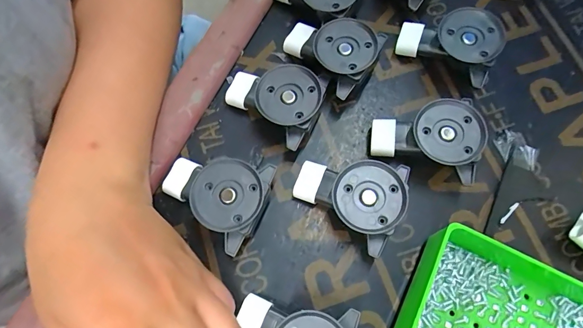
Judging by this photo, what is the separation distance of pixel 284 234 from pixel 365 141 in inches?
3.34

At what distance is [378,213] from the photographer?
0.206 m

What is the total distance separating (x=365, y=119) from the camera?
0.818 ft

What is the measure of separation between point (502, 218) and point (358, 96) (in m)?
0.124

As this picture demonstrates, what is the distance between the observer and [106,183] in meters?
0.189

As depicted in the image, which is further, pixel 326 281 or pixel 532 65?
pixel 532 65

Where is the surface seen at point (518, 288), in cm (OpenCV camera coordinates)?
(13.0, 7.1, 20.4)

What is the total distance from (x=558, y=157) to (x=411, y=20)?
0.458 ft

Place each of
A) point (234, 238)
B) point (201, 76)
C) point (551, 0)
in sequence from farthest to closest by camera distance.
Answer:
point (551, 0) > point (201, 76) > point (234, 238)

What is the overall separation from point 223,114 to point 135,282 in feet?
0.436

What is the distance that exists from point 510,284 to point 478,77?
0.135 metres

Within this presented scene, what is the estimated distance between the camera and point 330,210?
9.07 inches

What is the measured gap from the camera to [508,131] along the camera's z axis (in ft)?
0.818

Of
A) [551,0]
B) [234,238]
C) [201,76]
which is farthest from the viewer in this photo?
[551,0]

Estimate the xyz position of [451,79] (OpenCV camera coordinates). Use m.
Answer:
(0.113, -0.059, 0.252)

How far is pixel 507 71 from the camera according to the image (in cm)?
26.4

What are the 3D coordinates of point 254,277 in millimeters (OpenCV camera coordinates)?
(-23, 70, 221)

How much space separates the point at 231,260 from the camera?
8.87 inches

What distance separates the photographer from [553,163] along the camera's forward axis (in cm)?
24.4

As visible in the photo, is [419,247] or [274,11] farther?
[274,11]

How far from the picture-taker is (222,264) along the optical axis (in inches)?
8.91

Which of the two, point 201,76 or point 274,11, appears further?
point 274,11

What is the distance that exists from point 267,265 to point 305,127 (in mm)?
89
